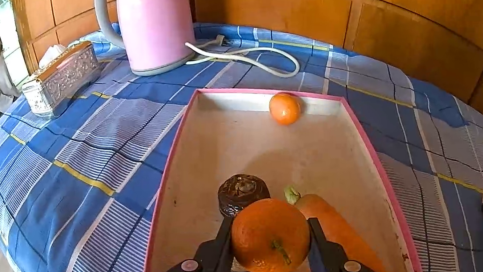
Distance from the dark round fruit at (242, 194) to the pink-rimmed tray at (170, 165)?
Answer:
0.068m
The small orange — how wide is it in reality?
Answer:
0.039m
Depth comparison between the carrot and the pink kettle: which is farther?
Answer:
The pink kettle
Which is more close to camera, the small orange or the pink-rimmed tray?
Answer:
The pink-rimmed tray
